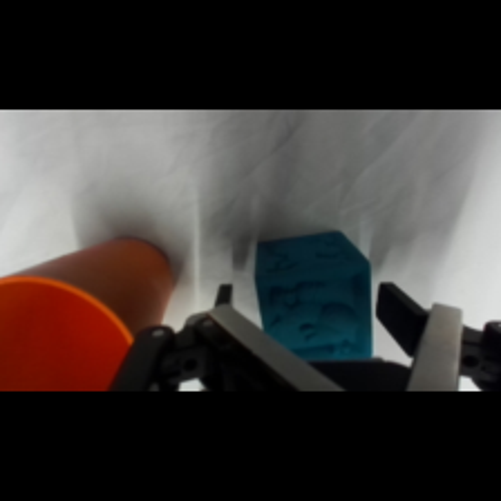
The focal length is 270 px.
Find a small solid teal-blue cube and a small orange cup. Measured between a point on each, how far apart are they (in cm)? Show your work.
Small solid teal-blue cube: at (314, 298), depth ≈ 13.2 cm
Small orange cup: at (79, 316), depth ≈ 17.0 cm
Difference across the image ≈ 14.0 cm
Depth difference = 17.0 - 13.2 = 3.8 cm
Straight-line distance = √(difference across the image² + depth difference²) = √(14.0² + 3.8²) = 14.5 cm
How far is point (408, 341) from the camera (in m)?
0.12
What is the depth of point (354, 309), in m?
0.13
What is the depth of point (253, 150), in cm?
15.8
